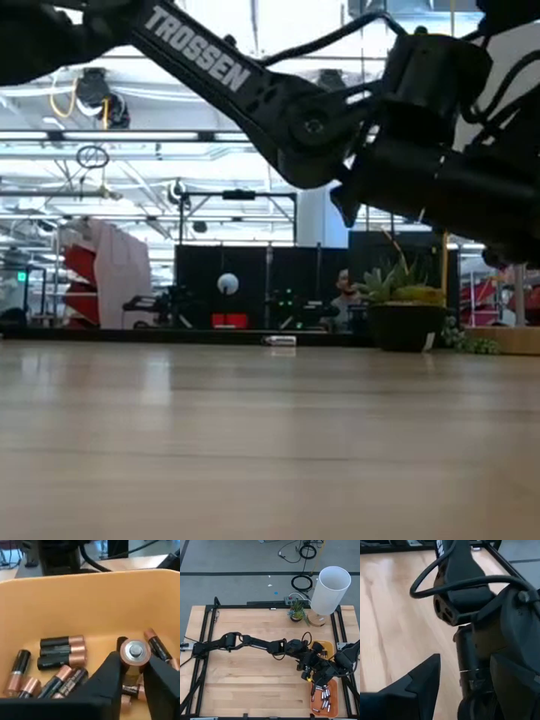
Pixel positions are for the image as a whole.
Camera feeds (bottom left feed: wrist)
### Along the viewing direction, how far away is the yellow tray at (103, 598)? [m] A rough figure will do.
About 0.20m

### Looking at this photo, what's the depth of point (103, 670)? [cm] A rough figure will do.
About 8cm

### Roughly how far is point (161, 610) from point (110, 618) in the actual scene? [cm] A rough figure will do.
About 6cm

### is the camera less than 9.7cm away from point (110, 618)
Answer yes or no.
No

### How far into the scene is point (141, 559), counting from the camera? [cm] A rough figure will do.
About 41cm

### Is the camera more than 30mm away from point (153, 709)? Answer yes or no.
Yes

